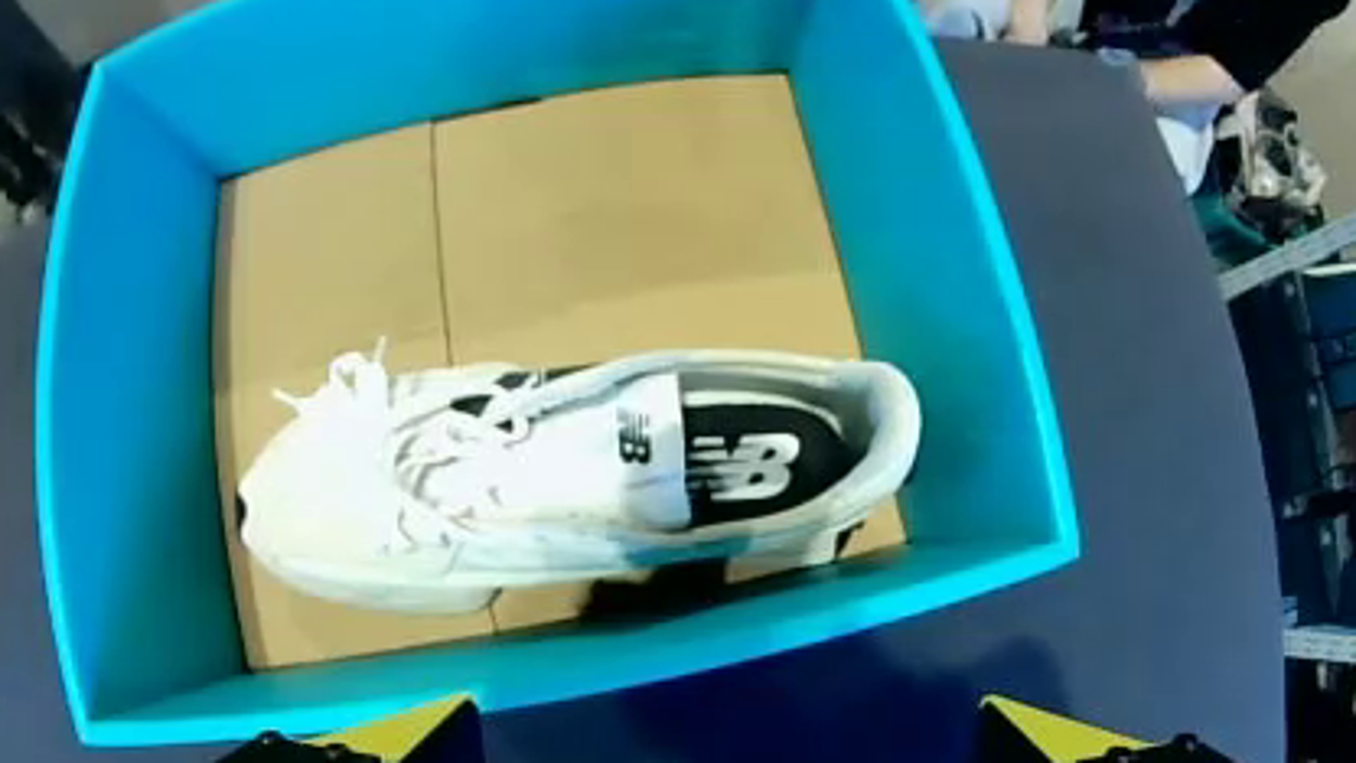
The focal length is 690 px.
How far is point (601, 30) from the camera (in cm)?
30.0
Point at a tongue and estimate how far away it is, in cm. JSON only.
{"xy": [601, 458], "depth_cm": 22.7}
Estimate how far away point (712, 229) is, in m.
0.351
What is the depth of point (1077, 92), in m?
0.420
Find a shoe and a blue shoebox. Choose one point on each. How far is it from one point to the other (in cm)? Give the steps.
Shoe: at (428, 490), depth ≈ 23.3 cm
Blue shoebox: at (441, 24), depth ≈ 26.0 cm
Gap in the image plane ≈ 22.1 cm
Depth gap = 26.0 - 23.3 = 2.7 cm
Straight-line distance = √(gap in the image plane² + depth gap²) = √(22.1² + 2.7²) = 22.3 cm
